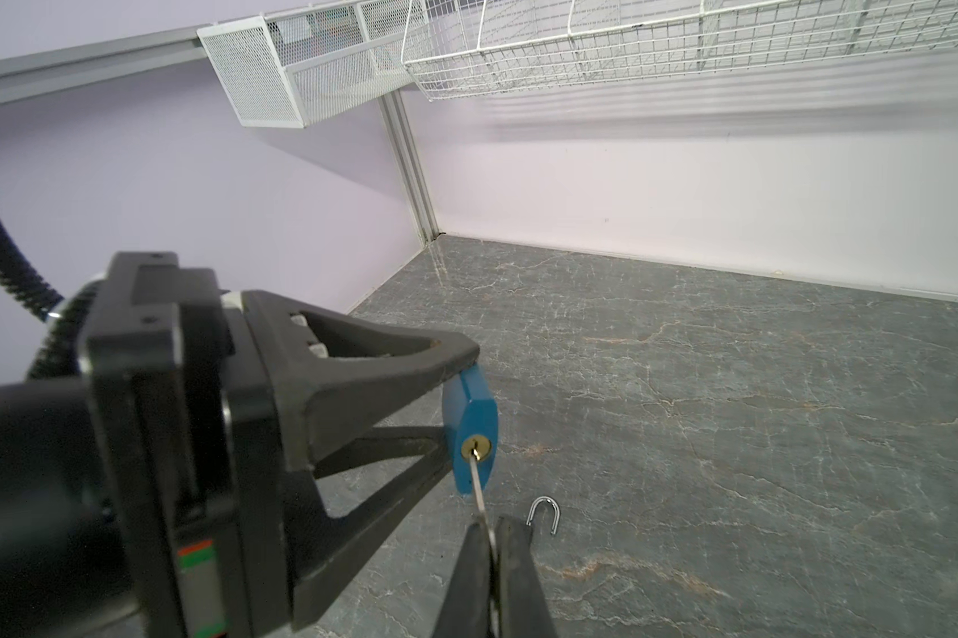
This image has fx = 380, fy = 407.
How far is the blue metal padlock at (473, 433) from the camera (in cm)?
13.0
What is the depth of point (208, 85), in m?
0.50
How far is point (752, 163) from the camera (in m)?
0.50
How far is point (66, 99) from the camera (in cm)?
40.0
